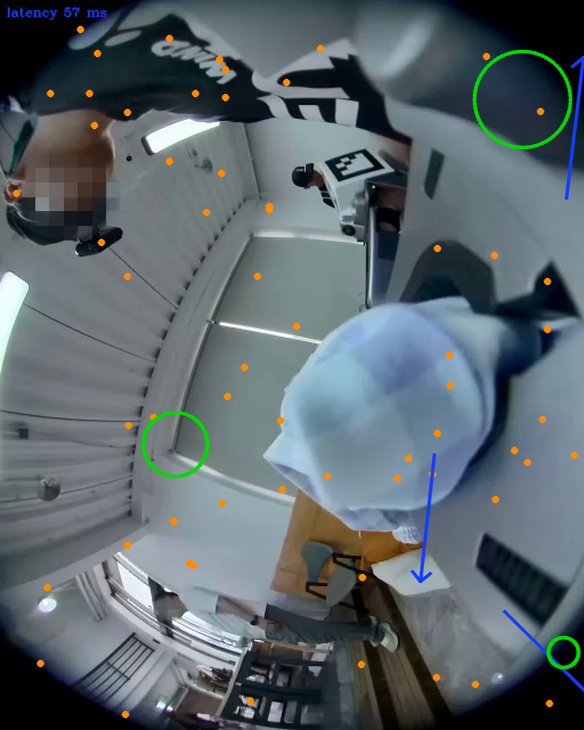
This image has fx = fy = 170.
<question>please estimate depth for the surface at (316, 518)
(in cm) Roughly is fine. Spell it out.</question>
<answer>one hundred twenty-five centimetres</answer>
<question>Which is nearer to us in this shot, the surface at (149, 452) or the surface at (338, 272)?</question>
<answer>the surface at (149, 452)</answer>
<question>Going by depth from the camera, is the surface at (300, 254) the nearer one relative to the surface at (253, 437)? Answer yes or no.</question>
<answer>no</answer>
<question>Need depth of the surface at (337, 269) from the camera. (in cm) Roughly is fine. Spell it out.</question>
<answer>two hundred nine centimetres</answer>
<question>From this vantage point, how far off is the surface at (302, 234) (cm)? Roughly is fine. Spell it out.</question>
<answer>two hundred twenty-five centimetres</answer>
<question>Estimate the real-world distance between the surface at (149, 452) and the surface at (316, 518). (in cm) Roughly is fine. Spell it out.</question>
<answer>one hundred eighty-eight centimetres</answer>
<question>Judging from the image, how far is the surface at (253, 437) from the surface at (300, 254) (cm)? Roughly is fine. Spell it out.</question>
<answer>two hundred forty-three centimetres</answer>
